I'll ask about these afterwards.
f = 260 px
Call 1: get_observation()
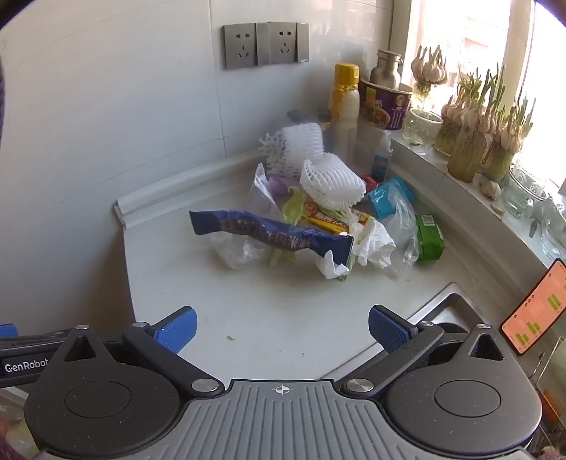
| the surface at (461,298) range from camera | 371 mm |
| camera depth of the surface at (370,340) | 330 mm |
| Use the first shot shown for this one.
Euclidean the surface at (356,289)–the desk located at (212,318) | 211 mm |
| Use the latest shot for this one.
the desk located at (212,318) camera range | 343 mm |
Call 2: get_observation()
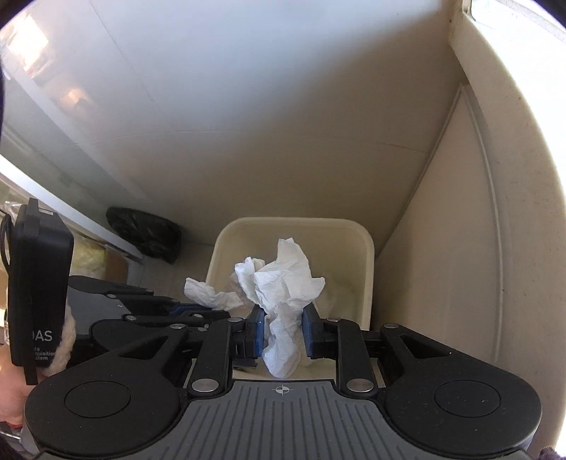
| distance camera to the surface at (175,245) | 773 mm |
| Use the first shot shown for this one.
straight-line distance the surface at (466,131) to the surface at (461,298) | 292 mm |
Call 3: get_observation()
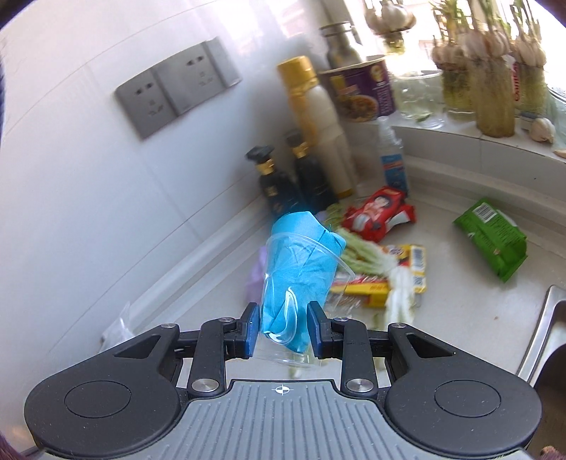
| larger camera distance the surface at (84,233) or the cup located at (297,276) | The surface at (84,233) |
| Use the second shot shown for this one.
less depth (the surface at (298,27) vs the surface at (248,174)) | The surface at (298,27) |
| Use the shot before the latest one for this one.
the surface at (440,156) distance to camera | 215 mm |
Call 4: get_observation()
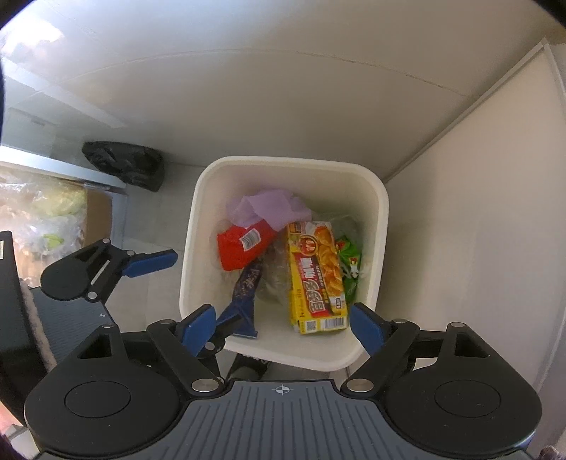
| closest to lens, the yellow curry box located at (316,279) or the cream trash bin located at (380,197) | The cream trash bin |
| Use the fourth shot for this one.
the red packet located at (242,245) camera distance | 343 mm |
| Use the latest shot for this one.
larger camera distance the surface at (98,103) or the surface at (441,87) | The surface at (98,103) |
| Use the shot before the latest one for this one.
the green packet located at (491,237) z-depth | 241 mm |
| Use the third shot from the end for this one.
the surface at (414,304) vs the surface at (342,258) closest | The surface at (414,304) |
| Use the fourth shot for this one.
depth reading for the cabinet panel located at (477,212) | 166 mm |
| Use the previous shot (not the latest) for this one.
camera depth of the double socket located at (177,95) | 307 mm |
